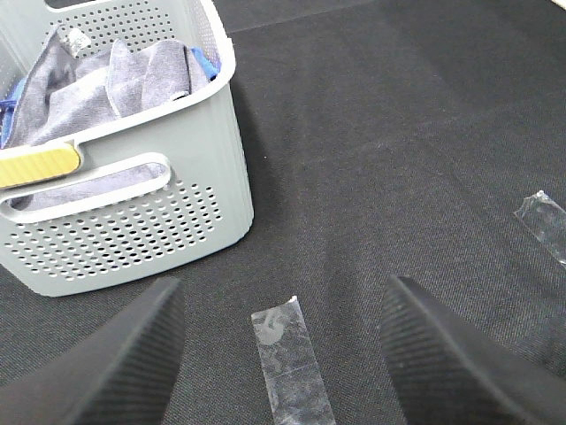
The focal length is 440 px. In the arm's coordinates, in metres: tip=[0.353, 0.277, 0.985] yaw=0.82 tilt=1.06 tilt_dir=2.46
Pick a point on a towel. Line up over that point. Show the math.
Towel: pixel (98, 88)
Going straight down, the gripper lands: below the image
Offset right in the image ~ -0.214 m
Offset up in the image ~ 0.338 m
Image right, in the arm's axes = (cos(yaw), sin(yaw)) = (cos(0.82), sin(0.82)) = (0.682, 0.731)
Image up, in the arm's axes = (-sin(yaw), cos(yaw)) = (-0.731, 0.682)
Move = offset right * image right + offset up * image up = -0.214 * (0.682, 0.731) + 0.338 * (-0.731, 0.682) = (-0.393, 0.074) m
Target = tip + move = (0.353, 0.277) + (-0.393, 0.074) = (-0.040, 0.351) m
Length of the move = sqrt((-0.393)**2 + 0.074**2) = 0.400 m
Lined up before the move (within 0.02 m)? 0.400 >= 0.02, so no
